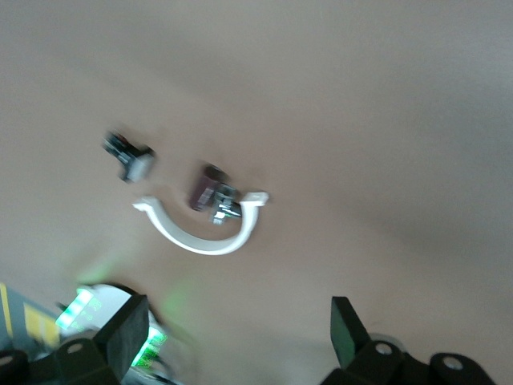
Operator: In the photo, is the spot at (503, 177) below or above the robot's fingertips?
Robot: above
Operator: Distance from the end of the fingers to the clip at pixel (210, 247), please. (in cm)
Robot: 30.9 centimetres
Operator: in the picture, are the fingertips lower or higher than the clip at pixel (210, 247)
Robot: lower
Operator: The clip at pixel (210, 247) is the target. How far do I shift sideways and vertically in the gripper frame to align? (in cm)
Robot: 6.3 centimetres left and 4.1 centimetres down
